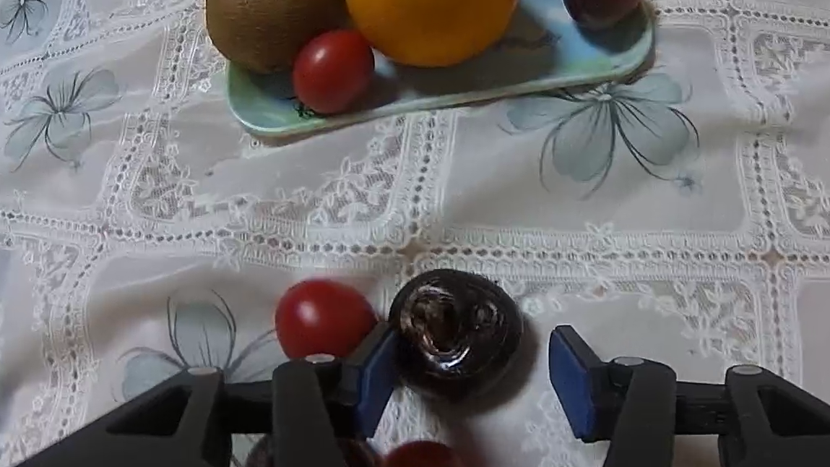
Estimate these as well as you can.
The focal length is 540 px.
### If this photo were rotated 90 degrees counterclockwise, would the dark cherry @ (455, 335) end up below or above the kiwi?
above

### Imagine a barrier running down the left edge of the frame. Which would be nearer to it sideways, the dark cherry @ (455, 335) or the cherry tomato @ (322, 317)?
the cherry tomato

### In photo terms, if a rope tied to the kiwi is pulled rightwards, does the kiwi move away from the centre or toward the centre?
toward the centre

